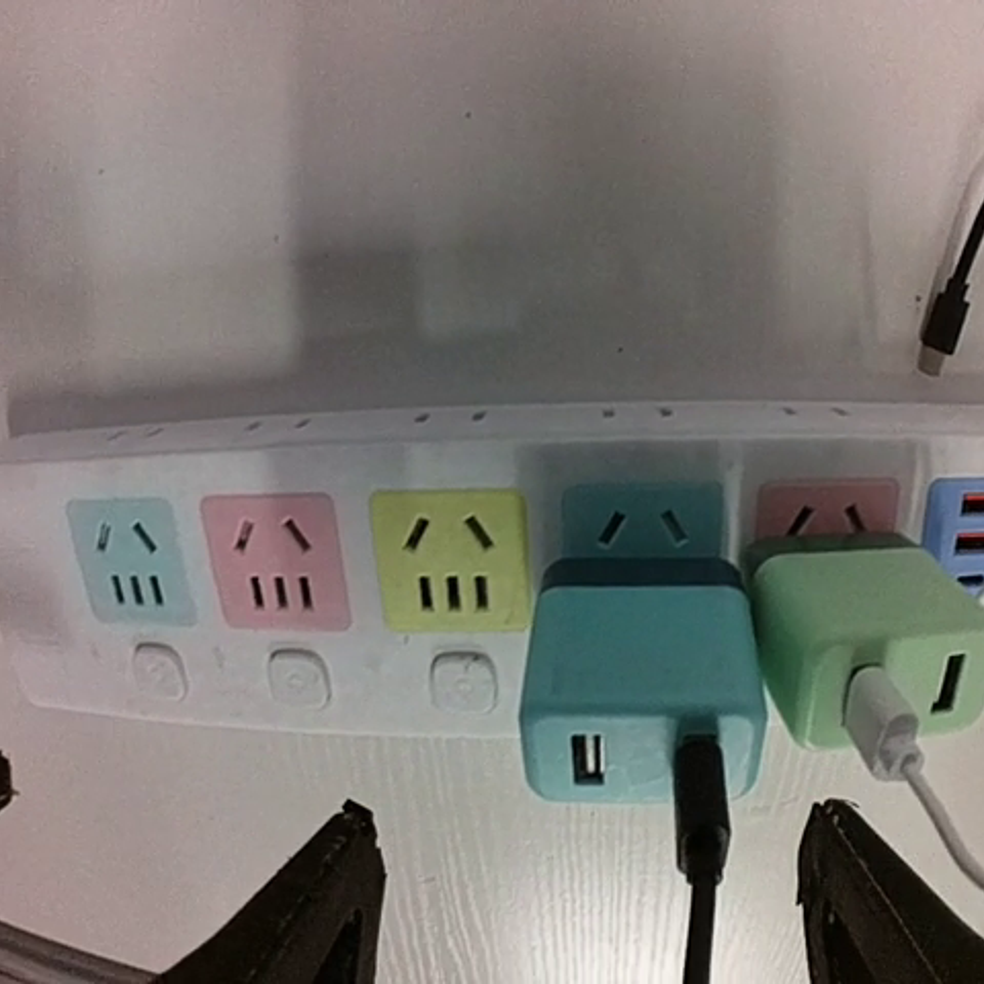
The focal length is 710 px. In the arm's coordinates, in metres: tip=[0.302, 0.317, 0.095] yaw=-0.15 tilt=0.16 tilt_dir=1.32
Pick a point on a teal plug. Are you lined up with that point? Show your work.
Teal plug: at (640, 665)
Where the gripper would land: (585, 777)
Offset right in the image ≈ 0.010 m
Offset up in the image ≈ 0.016 m
Image right, in the arm's axes = (cos(yaw), sin(yaw)) = (cos(-0.15), sin(-0.15)) = (0.989, -0.149)
Image up, in the arm's axes = (-sin(yaw), cos(yaw)) = (0.149, 0.989)
Move = offset right · image right + offset up · image up = 0.010 · (0.989, -0.149) + 0.016 · (0.149, 0.989) = (0.012, 0.014) m
New position = tip + move = (0.302, 0.317) + (0.012, 0.014) = (0.314, 0.331) m
Length of the move = √(0.012² + 0.014²) = 0.018 m
Lined up (within 0.02 m)? 0.018 < 0.02, so yes
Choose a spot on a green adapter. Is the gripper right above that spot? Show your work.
Green adapter: at (841, 603)
Where the gripper would land: (585, 777)
Offset right in the image ≈ 0.046 m
Offset up in the image ≈ 0.022 m
Image right, in the arm's axes = (cos(yaw), sin(yaw)) = (cos(-0.15), sin(-0.15)) = (0.989, -0.149)
Image up, in the arm's axes = (-sin(yaw), cos(yaw)) = (0.149, 0.989)
Move = offset right · image right + offset up · image up = 0.046 · (0.989, -0.149) + 0.022 · (0.149, 0.989) = (0.049, 0.015) m
New position = tip + move = (0.302, 0.317) + (0.049, 0.015) = (0.351, 0.332) m
Length of the move = √(0.049² + 0.015²) = 0.051 m
Lined up (within 0.02 m)? 0.051 ≥ 0.02, so no
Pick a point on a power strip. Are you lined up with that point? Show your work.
Power strip: at (271, 572)
Where the gripper would land: (585, 777)
Offset right in the image ≈ -0.071 m
Offset up in the image ≈ 0.017 m
Image right, in the arm's axes = (cos(yaw), sin(yaw)) = (cos(-0.15), sin(-0.15)) = (0.989, -0.149)
Image up, in the arm's axes = (-sin(yaw), cos(yaw)) = (0.149, 0.989)
Move = offset right · image right + offset up · image up = -0.071 · (0.989, -0.149) + 0.017 · (0.149, 0.989) = (-0.068, 0.027) m
New position = tip + move = (0.302, 0.317) + (-0.068, 0.027) = (0.234, 0.344) m
Length of the move = √((-0.068)² + 0.027²) = 0.073 m
Lined up (within 0.02 m)? 0.073 ≥ 0.02, so no
